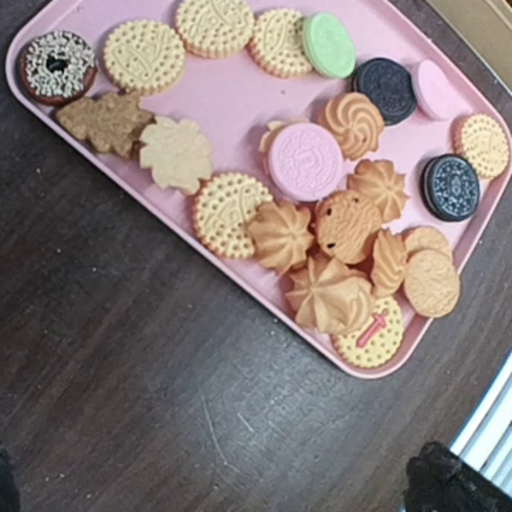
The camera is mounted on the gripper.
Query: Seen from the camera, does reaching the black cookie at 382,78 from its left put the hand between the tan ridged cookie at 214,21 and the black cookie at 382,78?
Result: Yes
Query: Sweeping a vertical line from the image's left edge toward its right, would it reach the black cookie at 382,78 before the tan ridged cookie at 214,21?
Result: No
